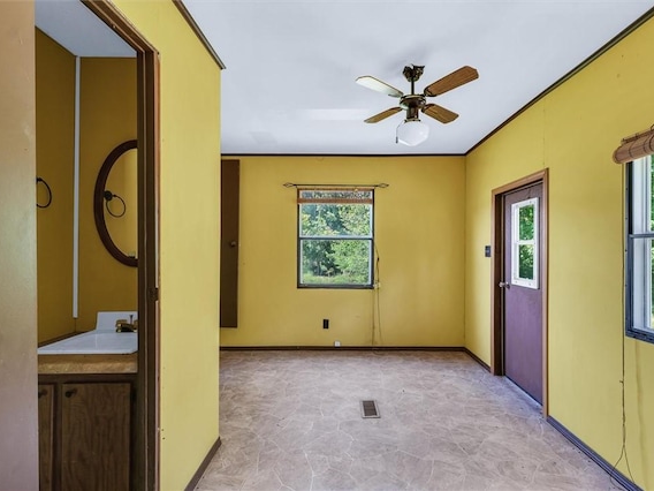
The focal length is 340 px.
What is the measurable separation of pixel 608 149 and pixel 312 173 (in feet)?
10.5

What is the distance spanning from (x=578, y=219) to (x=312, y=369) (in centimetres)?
292

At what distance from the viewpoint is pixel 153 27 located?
1.54 meters

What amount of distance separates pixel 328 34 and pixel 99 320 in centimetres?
217

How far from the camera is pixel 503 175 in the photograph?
11.3 feet

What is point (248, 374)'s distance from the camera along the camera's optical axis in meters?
3.75

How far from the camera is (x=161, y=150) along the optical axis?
1.61 metres

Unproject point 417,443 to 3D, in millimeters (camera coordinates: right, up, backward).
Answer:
(641, -1394, -2395)

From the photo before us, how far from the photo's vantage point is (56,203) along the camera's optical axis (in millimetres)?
2033

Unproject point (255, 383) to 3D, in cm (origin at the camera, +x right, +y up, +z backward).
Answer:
(-72, -139, -349)

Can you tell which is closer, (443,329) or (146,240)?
(146,240)

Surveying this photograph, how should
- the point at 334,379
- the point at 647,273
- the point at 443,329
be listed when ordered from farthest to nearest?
the point at 443,329 → the point at 334,379 → the point at 647,273

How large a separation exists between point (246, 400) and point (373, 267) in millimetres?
2257

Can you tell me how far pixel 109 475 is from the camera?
1576 mm

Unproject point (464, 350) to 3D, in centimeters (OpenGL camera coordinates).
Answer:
(182, -139, -444)

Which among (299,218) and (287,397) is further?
(299,218)

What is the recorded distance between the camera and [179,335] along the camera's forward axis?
1.79 m

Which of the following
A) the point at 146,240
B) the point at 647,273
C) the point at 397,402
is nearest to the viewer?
the point at 146,240

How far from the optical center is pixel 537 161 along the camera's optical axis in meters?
2.85

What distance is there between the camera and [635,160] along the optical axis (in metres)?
1.88

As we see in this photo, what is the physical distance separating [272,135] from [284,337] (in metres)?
2.54

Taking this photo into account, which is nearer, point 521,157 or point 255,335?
point 521,157

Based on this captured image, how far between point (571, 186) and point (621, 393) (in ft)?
4.53
